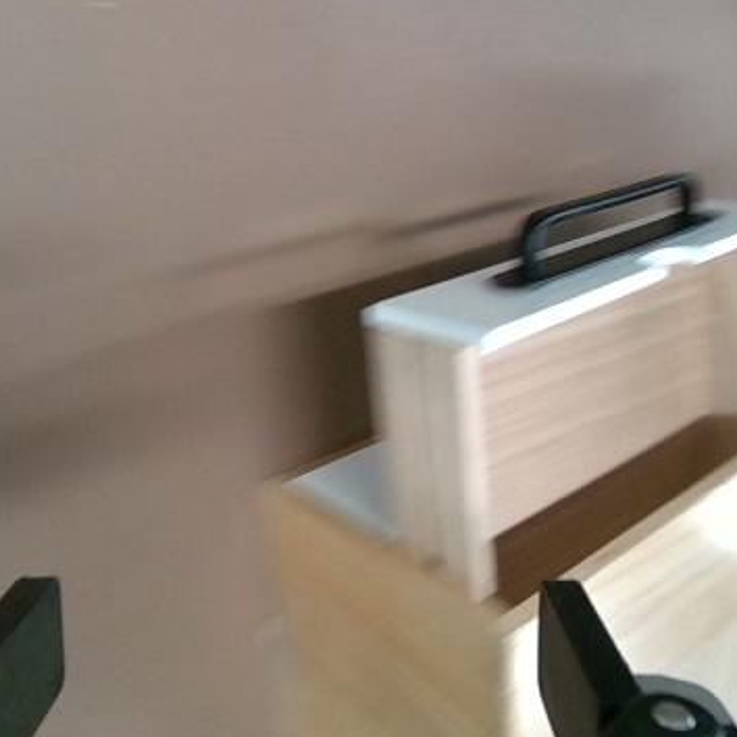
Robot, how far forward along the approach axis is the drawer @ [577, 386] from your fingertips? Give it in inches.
Approx. 15.8 in
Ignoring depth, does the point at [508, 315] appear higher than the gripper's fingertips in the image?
Yes
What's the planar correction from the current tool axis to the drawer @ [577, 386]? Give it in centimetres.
Right 16.6 cm / down 4.0 cm
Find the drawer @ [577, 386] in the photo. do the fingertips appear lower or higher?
Lower
